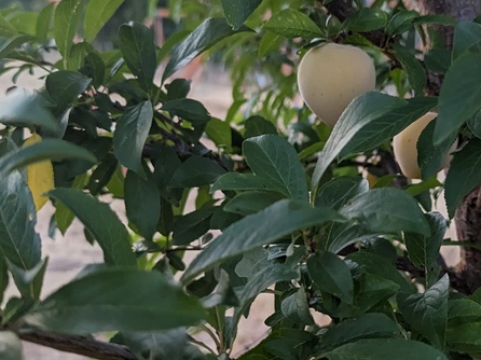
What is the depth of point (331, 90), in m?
0.475
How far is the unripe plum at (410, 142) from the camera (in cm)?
50.5
